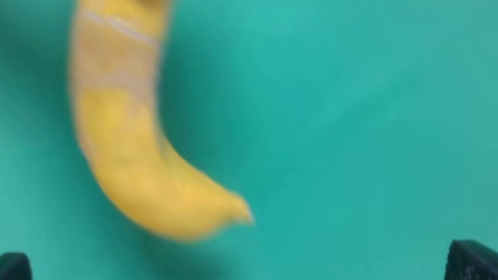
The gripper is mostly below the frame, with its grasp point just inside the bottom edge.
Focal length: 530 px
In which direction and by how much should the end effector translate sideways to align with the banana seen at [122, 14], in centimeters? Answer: Left: 3.3 cm.
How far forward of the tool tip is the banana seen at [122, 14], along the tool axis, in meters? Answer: ~0.087 m.
